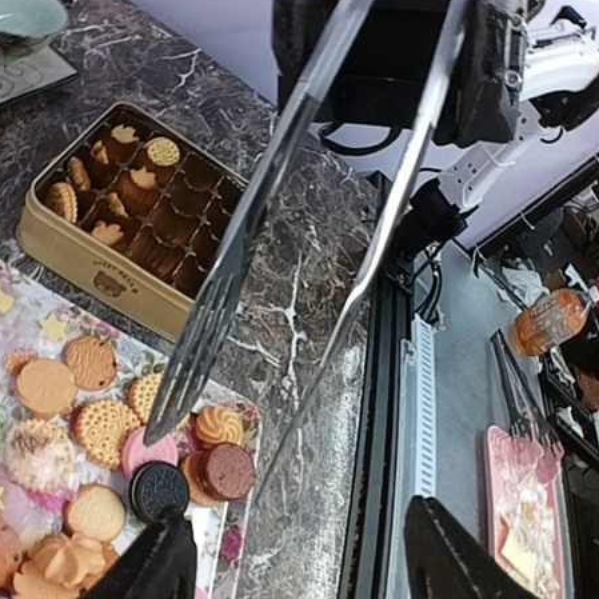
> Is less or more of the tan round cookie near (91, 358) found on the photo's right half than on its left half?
less
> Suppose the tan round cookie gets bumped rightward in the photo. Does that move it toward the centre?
yes
